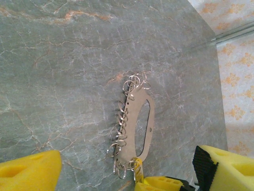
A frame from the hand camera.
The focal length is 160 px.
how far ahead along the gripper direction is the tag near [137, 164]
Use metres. Roughly 0.112m
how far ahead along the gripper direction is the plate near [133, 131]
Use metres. Roughly 0.142m
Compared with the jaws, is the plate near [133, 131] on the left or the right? Right
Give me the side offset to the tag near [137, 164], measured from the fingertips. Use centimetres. Right by 1.8cm
